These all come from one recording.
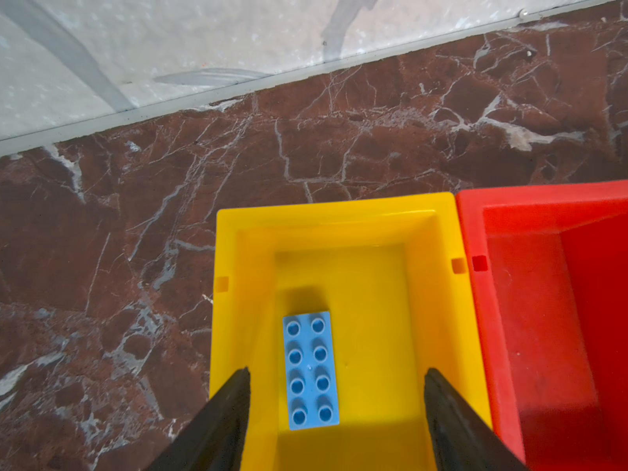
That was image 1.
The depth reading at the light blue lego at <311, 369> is 17 cm.
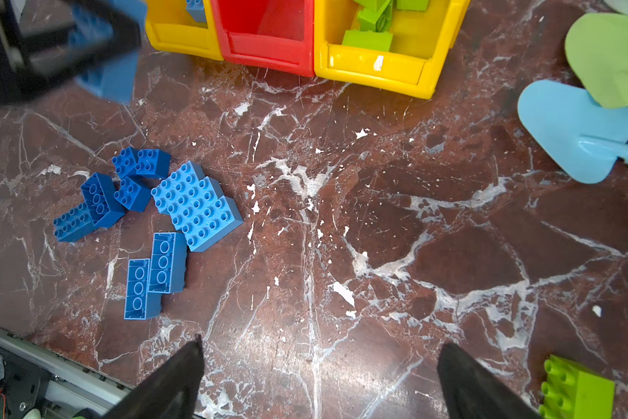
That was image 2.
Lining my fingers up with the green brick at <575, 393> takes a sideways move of 18 cm right.
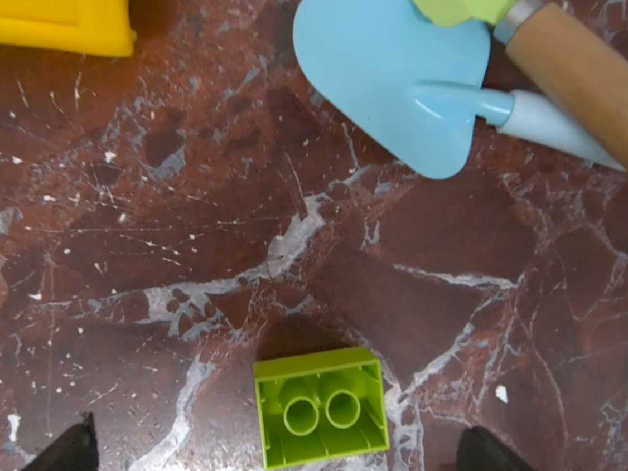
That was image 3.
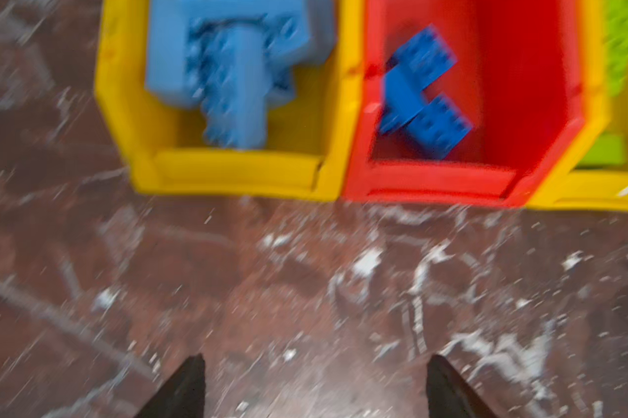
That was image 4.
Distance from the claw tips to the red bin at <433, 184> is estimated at 15 cm.
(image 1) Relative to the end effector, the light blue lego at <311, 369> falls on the left.
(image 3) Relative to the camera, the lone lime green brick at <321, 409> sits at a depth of 15 cm.
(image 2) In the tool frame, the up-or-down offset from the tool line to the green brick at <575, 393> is 9 cm down.
